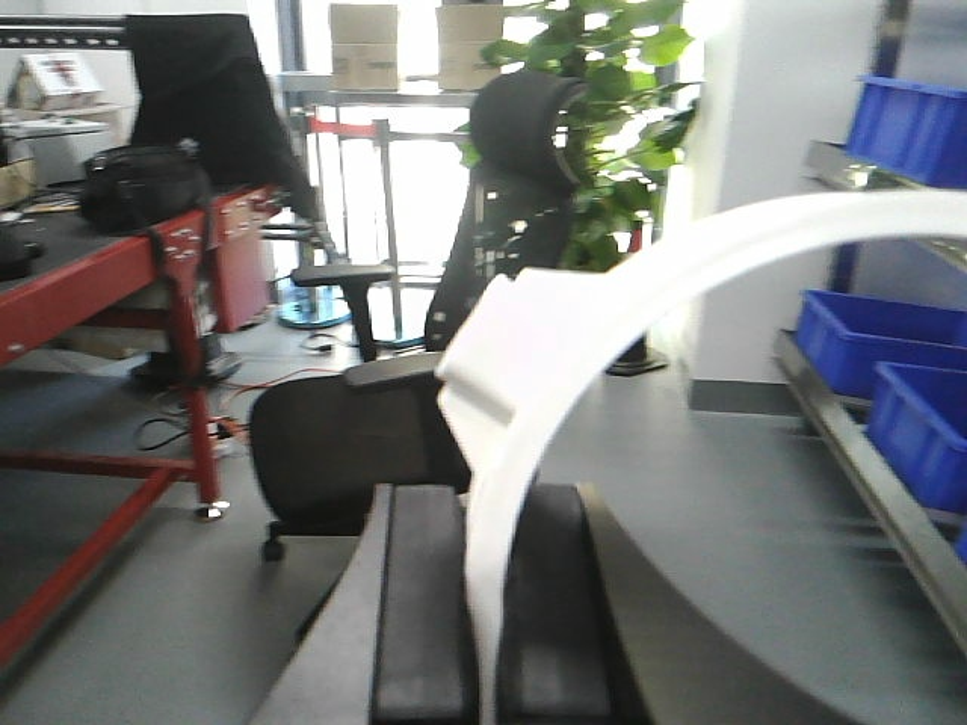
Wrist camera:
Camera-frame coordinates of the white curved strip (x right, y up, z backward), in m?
[0.004, -0.004, -0.094]
